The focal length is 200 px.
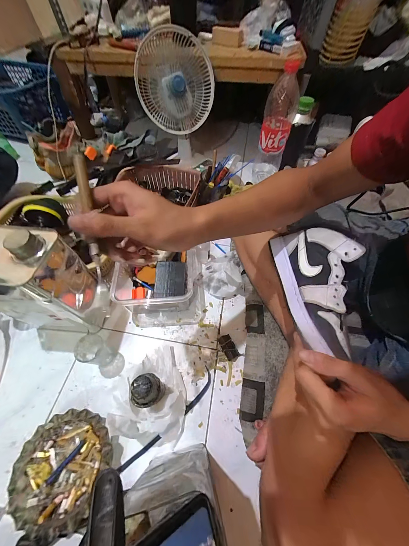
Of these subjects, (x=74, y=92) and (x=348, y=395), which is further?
(x=74, y=92)

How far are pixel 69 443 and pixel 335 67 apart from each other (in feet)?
3.877

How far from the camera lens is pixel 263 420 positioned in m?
0.365

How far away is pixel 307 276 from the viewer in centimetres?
31.4

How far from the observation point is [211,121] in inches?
35.94

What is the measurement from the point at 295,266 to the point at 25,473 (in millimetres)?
551

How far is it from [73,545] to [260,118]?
150.9cm

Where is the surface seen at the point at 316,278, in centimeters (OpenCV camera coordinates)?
(17.0, 0.9, 30.7)

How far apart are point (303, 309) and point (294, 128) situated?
2.087 feet

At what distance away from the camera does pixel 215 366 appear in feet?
1.422

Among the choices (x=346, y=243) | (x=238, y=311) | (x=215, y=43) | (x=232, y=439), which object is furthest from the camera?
(x=215, y=43)

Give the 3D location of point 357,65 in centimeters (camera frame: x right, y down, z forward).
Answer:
(49.1, -66.4, 64.8)

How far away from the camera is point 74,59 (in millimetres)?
602

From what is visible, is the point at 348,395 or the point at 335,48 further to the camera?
the point at 335,48

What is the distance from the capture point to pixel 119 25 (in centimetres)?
61.5

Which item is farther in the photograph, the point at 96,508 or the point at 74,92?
the point at 74,92

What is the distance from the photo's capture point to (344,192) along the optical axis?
30.1 cm

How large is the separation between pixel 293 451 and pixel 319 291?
0.664 ft

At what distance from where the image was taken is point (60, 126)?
786 millimetres

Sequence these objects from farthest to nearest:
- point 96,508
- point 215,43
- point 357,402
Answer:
point 215,43
point 357,402
point 96,508

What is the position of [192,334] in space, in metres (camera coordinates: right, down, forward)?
(-0.029, 0.143, 0.470)

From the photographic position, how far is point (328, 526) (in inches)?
7.45

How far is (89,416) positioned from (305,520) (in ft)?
1.106
